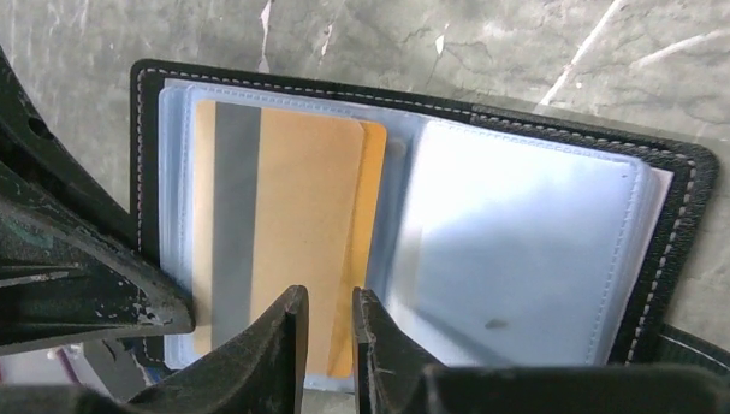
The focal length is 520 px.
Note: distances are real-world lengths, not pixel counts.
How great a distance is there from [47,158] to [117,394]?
264mm

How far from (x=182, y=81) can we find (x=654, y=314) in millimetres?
133

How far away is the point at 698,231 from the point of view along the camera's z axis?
0.115 meters

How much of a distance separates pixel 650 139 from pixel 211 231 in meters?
0.118

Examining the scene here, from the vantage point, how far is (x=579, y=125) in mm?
129

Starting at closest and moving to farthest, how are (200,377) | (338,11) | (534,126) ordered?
(200,377), (534,126), (338,11)

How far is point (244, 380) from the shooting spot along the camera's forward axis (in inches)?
3.16

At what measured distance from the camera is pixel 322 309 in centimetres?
16.1

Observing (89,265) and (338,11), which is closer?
(89,265)

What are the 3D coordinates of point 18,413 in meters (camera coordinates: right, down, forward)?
(-0.022, 0.013, 0.032)

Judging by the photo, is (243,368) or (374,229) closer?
(243,368)

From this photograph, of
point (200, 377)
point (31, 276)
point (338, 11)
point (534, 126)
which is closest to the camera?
point (200, 377)

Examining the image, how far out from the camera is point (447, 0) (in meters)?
0.152

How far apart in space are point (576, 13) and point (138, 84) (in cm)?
11.7

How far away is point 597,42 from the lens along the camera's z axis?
4.95 inches

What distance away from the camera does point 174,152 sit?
15.0 cm

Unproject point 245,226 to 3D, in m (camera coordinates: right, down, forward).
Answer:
(-0.035, 0.006, 0.154)

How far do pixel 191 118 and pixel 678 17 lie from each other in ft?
0.395

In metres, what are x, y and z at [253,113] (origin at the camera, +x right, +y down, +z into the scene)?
(-0.031, -0.025, 0.144)

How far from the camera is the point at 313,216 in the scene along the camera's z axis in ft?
0.499

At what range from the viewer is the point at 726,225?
112 mm

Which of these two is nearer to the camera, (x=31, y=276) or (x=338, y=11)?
(x=31, y=276)

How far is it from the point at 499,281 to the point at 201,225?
0.088 meters
